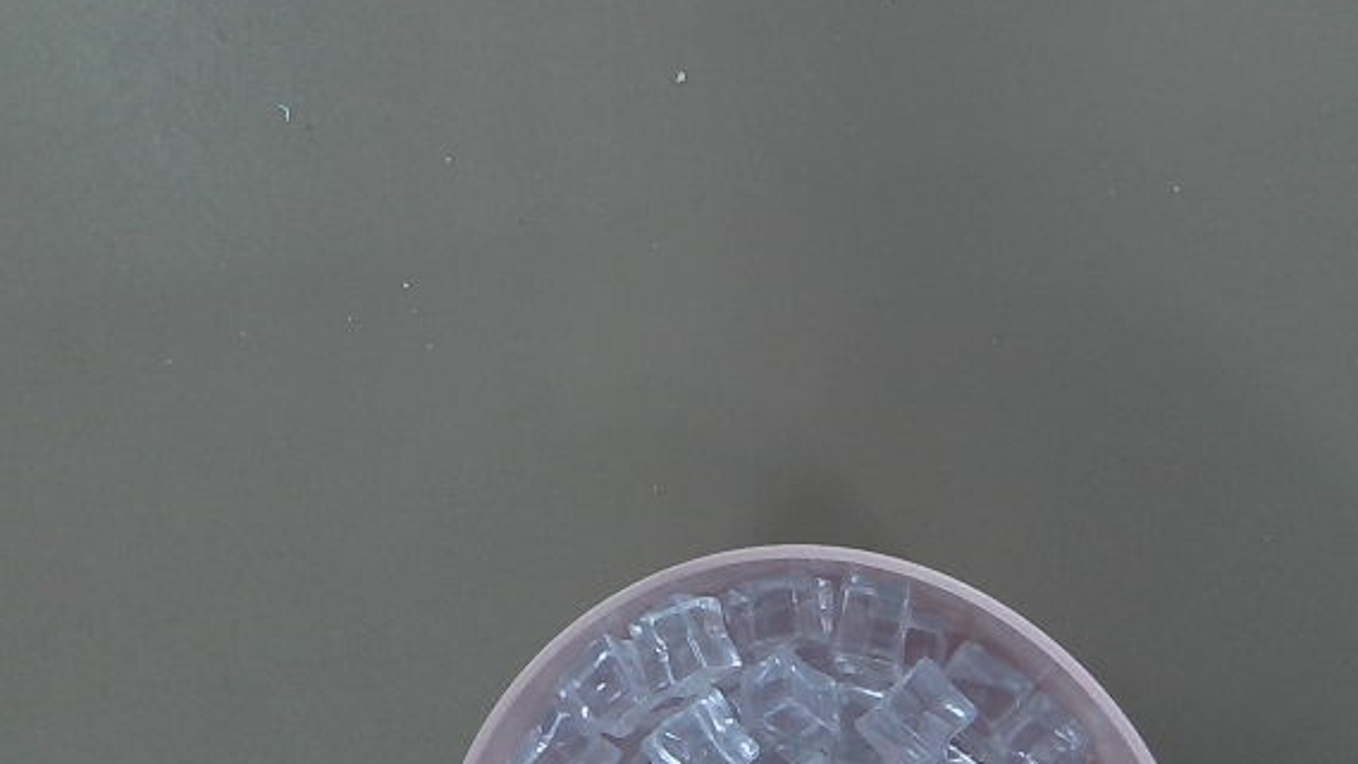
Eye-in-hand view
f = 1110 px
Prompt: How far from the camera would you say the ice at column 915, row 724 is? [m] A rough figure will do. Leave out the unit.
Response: 0.31

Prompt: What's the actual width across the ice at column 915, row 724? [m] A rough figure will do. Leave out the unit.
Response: 0.03

